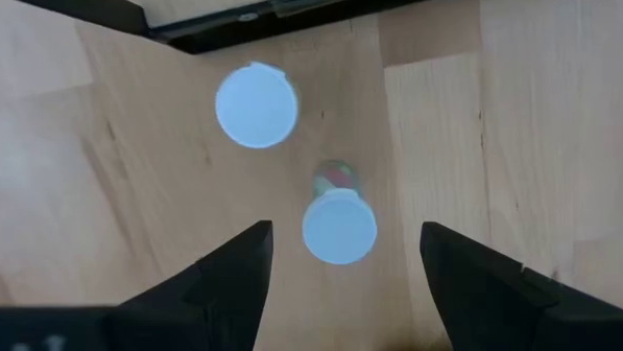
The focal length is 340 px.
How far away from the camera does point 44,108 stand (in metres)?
0.172

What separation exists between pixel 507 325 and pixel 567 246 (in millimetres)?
154

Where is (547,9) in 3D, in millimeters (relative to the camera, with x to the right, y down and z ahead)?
(107, -75, 150)

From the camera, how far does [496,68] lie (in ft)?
0.517

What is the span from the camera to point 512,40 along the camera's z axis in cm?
15.4

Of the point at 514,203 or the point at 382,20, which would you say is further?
the point at 514,203

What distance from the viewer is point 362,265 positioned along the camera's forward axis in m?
0.188

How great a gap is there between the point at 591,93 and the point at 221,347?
0.193 metres

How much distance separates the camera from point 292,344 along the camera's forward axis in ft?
0.670

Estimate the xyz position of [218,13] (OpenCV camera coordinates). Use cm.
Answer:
(-4.2, -7.4, 15.5)

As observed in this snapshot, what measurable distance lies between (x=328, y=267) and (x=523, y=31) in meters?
0.151

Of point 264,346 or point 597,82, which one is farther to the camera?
point 264,346

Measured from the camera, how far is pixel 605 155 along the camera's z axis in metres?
0.166

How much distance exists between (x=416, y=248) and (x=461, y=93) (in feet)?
0.274

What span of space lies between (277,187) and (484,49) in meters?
0.120

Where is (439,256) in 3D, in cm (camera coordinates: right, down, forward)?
(3.5, 2.2, 9.0)

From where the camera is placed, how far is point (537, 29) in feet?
0.499

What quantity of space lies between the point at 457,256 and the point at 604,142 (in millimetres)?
144

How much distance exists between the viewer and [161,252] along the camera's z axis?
191 mm

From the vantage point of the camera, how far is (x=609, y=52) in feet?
0.504
